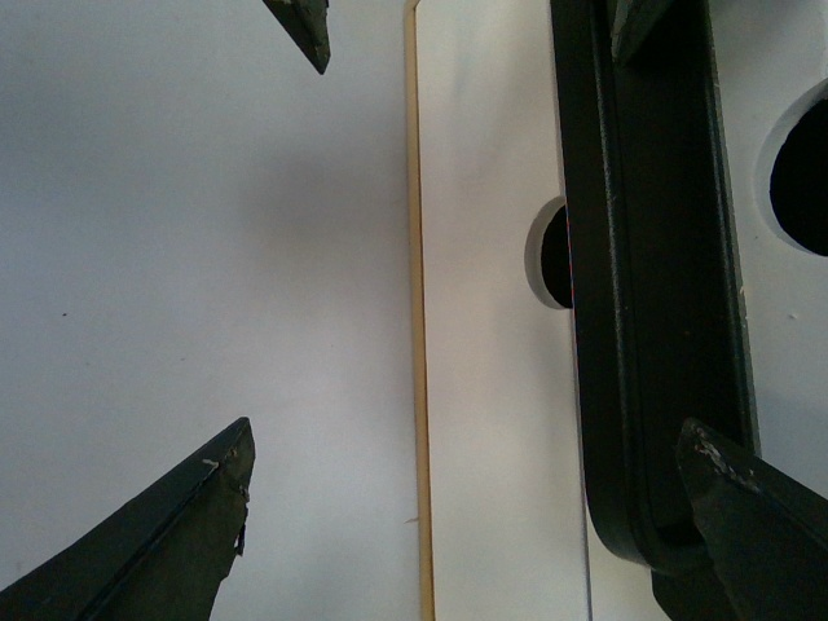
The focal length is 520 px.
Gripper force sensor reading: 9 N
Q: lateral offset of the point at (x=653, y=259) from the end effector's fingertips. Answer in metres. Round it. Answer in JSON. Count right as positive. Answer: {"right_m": 0.05}
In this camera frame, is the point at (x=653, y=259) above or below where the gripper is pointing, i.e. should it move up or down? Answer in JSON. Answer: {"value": "up"}
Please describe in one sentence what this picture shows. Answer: The picture shows a close view of pale, flat surfaces with a thin tan strip, two round dark openings and a long black channel-like part with a rounded end, with dark gripper fingers visible at the edges.
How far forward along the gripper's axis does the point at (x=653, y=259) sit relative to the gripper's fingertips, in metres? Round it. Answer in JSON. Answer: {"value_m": 0.04}
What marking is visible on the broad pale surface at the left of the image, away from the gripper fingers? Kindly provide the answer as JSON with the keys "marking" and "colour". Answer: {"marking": "small speck", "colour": "dark"}
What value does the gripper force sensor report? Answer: It reports 9 N.
